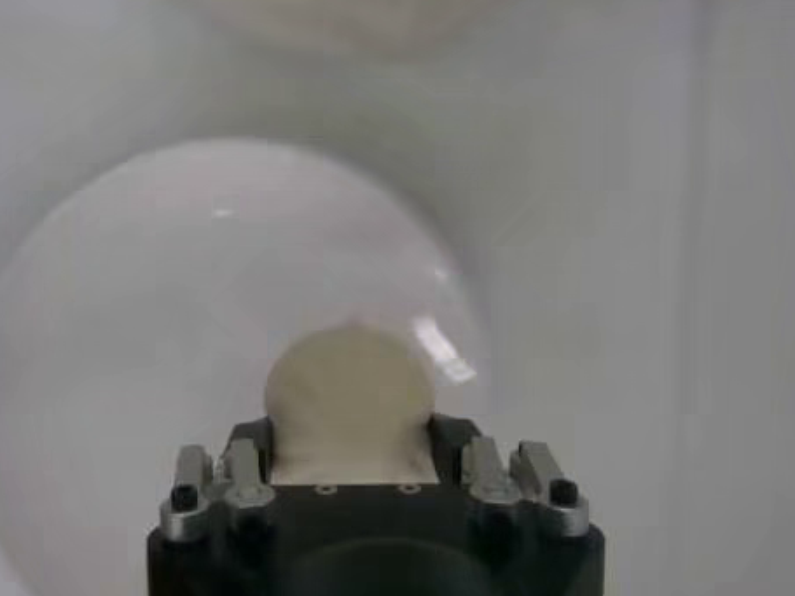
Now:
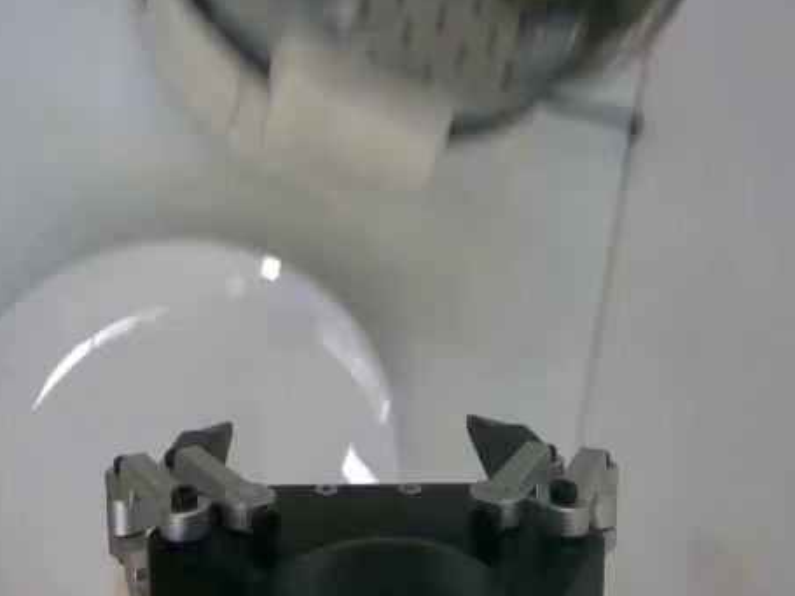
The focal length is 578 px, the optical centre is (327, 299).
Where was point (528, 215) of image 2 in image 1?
[592, 63]
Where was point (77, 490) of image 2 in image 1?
[138, 432]
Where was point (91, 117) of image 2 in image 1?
[80, 15]
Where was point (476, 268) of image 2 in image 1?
[541, 131]
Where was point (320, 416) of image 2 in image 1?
[393, 319]
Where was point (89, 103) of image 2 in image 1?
out of view
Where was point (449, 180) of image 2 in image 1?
[496, 34]
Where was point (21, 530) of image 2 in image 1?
[85, 483]
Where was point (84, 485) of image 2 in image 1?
[144, 426]
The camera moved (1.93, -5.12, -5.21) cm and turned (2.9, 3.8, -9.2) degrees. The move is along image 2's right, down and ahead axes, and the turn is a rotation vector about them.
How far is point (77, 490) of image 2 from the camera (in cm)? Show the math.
Same point in image 1: (138, 432)
Lens distortion: small
With the camera's turn undone = (138, 432) rotated by (-2.9, -3.8, 9.2) degrees = (70, 430)
Disparity in y = 430 − 490 = -60 px
Pixels from centre = 430 − 299 = 131 px
Depth = (focal length × move down − pixels from centre × move ahead) / disparity = (578 × (-5.12) − 131 × (-5.21)) / (-60) = (-2959.36 − (-682.51)) / (-60) = -2276.85 / (-60) = 37.9 cm
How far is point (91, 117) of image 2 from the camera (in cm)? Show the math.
Same point in image 1: (80, 15)
Lens distortion: small
With the camera's turn undone = (80, 15) rotated by (-2.9, -3.8, 9.2) degrees = (88, 4)
Disparity in y = 4 − 117 = -113 px
Pixels from centre = 4 − 299 = -295 px
Depth = (focal length × move down − pixels from centre × move ahead) / disparity = (578 × (-5.12) − (-295) × (-5.21)) / (-113) = (-2959.36 − 1536.95) / (-113) = -4496.31 / (-113) = 39.8 cm
